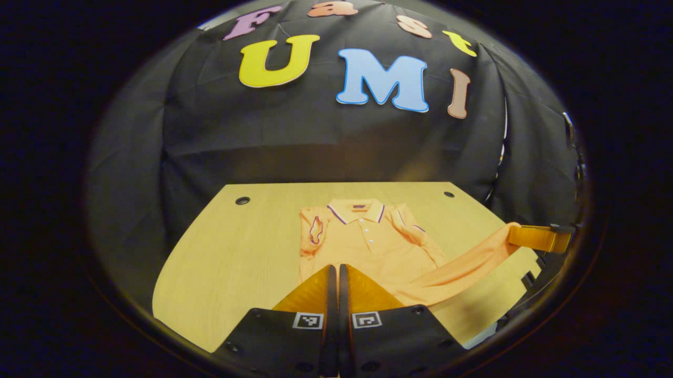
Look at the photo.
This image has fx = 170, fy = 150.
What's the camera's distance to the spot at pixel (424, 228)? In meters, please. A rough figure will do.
About 0.45 meters.
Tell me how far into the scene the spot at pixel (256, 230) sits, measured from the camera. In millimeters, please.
Somewhere near 422 millimeters.
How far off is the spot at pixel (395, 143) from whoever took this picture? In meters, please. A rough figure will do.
That's 0.66 meters.
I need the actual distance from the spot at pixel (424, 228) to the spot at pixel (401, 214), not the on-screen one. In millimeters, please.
I get 88 millimeters.
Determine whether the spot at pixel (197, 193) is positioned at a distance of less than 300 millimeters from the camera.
no
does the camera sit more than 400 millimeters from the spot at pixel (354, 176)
yes
